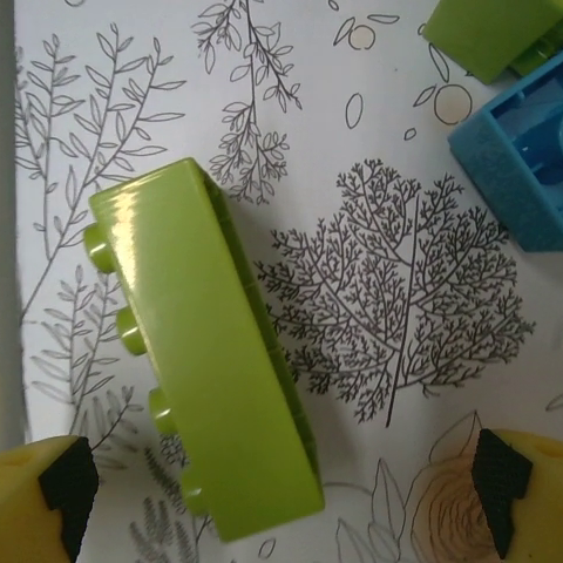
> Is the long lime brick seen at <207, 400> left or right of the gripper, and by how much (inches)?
0.5 inches left
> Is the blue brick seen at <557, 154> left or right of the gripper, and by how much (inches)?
2.0 inches right
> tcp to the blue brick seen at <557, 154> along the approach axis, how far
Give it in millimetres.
About 16 millimetres
